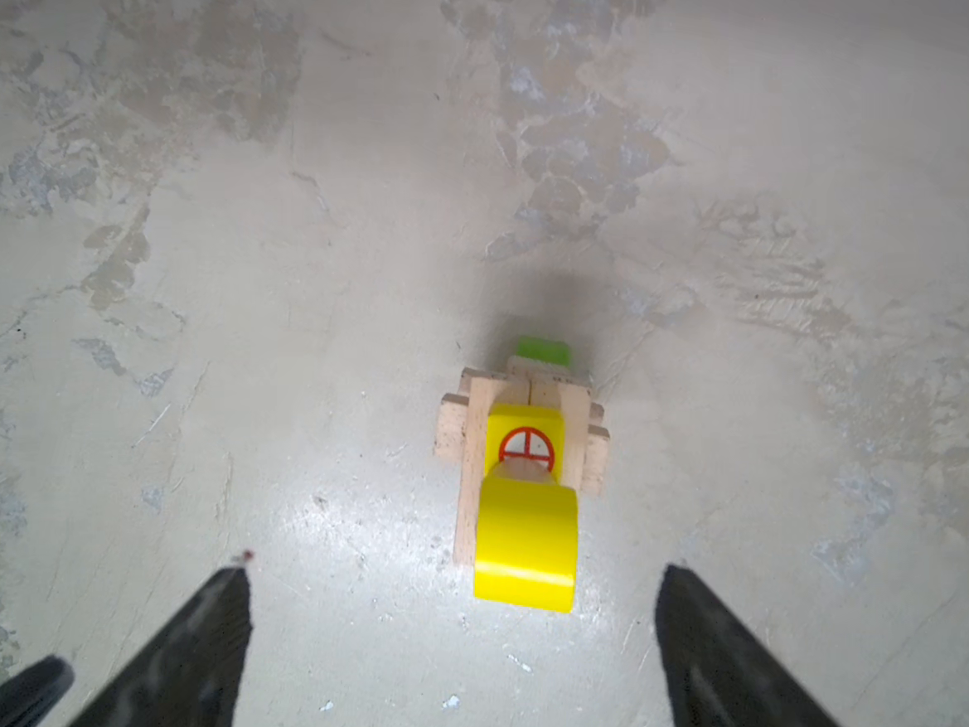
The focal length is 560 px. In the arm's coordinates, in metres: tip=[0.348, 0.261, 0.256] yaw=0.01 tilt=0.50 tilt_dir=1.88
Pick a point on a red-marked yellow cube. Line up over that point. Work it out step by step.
Red-marked yellow cube: pixel (524, 442)
Where the gripper would land: (498, 437)
Gap right in the picture ≈ 0.010 m
Gap up in the picture ≈ -0.002 m
Picture right, in the arm's axes = (cos(yaw), sin(yaw)) = (cos(0.01), sin(0.01)) = (1.000, 0.010)
Picture up, in the arm's axes = (-sin(yaw), cos(yaw)) = (-0.010, 1.000)
Move = gap right * picture right + gap up * picture up = 0.010 * (1.000, 0.010) + (-0.002) * (-0.010, 1.000) = (0.010, -0.002) m
New position = tip + move = (0.348, 0.261) + (0.010, -0.002) = (0.358, 0.259) m
Distance to move = sqrt(0.010^2 + (-0.002)^2) = 0.010 m
Lined up to begin with (within 0.02 m)? 0.010 < 0.02, so yes
